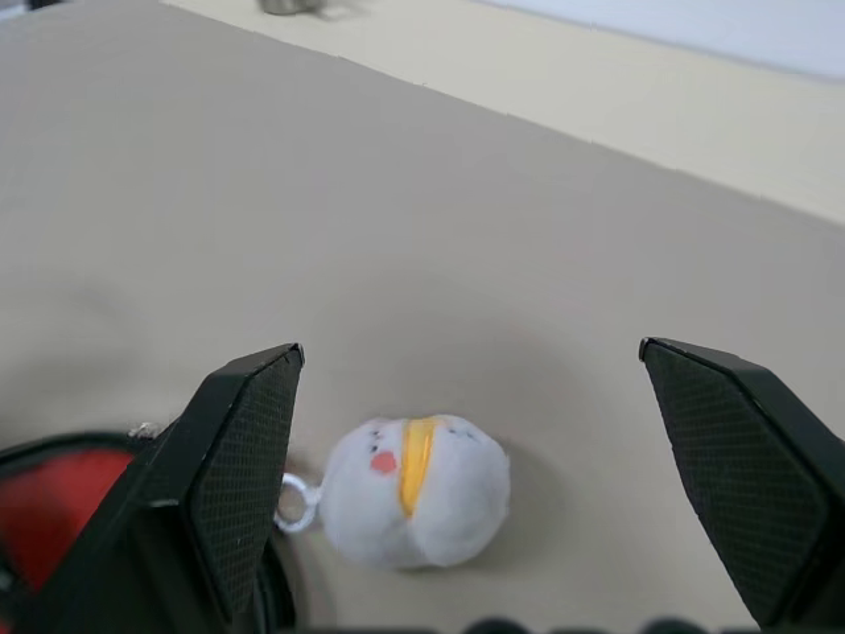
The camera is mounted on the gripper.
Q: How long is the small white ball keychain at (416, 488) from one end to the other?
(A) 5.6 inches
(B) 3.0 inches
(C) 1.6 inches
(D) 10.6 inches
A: B
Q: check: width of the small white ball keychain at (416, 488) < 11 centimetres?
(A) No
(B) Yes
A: B
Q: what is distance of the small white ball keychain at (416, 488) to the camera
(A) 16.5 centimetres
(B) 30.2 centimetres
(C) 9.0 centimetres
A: A
